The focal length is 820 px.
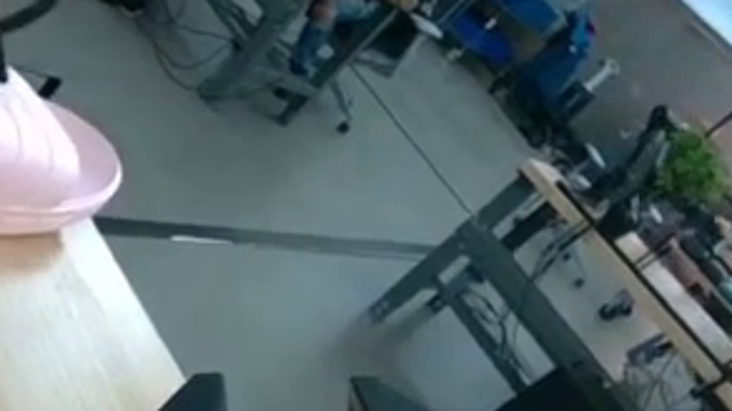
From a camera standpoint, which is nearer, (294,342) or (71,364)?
(71,364)

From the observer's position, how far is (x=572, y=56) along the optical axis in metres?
5.184

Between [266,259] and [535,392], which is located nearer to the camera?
[535,392]

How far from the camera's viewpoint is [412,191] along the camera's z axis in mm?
4661

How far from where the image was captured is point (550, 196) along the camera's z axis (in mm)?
2833

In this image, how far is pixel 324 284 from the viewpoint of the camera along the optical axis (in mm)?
3103

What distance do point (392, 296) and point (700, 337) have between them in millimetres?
1034

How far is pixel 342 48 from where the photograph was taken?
3.672 metres

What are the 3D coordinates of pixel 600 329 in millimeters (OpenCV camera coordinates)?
(793, 434, 2968)

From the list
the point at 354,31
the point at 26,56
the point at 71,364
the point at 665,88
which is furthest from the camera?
the point at 665,88

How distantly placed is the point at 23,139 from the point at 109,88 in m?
2.716

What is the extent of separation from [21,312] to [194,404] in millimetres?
297

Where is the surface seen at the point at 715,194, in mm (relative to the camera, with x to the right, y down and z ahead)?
(1061, -27, 2743)

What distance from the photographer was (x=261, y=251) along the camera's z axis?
2.925 m

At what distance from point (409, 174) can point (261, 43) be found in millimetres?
1707

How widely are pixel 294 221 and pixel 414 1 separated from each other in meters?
1.126

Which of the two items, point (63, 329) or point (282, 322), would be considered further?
point (282, 322)

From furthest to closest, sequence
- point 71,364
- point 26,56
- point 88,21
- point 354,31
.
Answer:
point 354,31
point 88,21
point 26,56
point 71,364

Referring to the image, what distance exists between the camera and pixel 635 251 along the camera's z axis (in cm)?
284.1

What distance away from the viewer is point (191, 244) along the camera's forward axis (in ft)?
8.548

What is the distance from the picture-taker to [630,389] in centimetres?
271.8

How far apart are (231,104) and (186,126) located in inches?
20.89

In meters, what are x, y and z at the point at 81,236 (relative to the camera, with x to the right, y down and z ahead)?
(-0.156, 0.017, 0.432)
